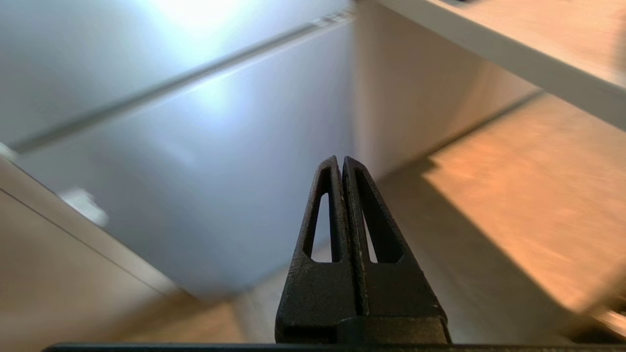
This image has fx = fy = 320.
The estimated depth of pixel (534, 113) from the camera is 54.4 in.
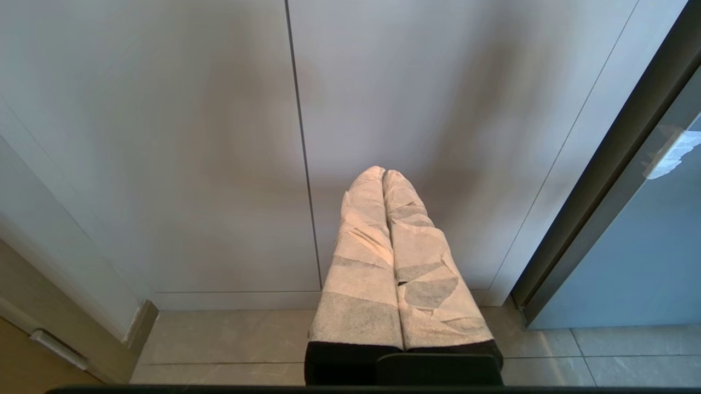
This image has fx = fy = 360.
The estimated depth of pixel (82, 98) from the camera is 21.2 in.
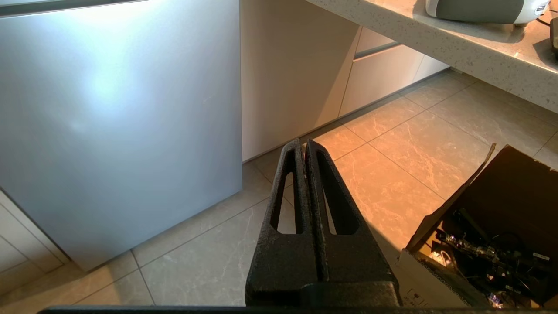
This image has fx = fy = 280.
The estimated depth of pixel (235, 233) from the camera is 42.1 in.
